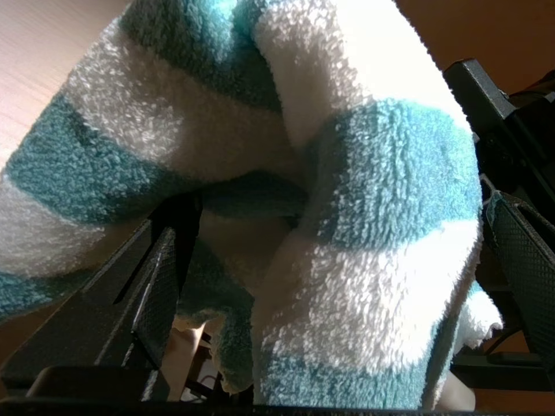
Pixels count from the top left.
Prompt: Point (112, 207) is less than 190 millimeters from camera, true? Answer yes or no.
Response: Yes

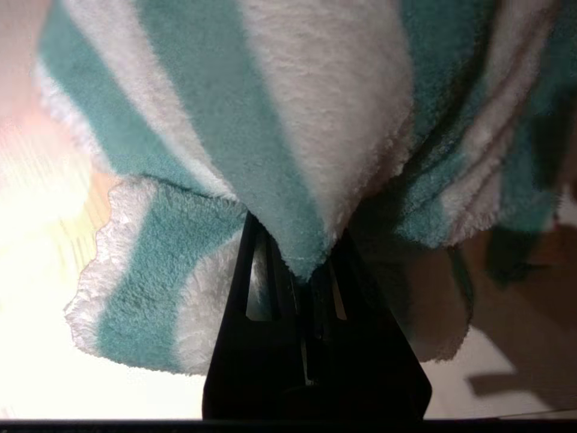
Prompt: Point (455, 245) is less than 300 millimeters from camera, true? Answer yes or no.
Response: Yes

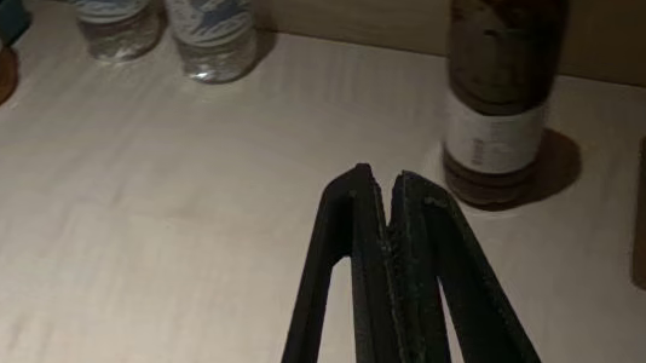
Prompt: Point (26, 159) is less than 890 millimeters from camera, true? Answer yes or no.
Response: Yes

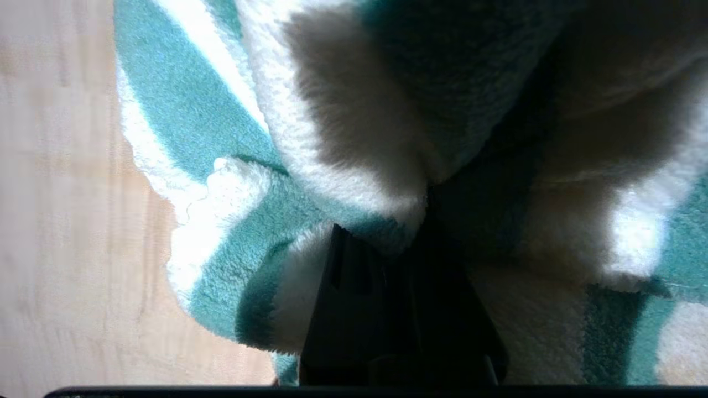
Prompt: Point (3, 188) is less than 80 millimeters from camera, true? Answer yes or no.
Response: No

